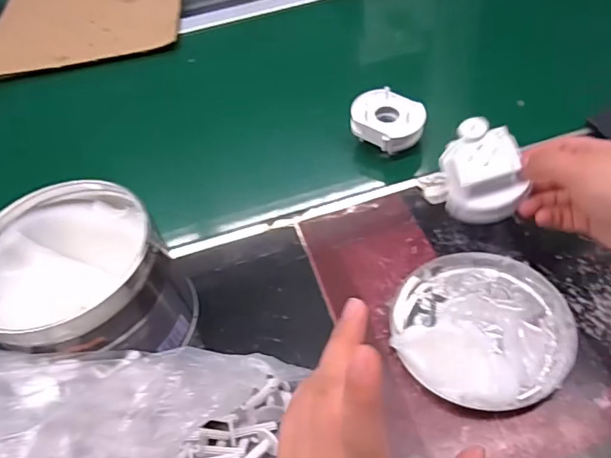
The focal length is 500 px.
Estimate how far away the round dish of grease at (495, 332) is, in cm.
36.6
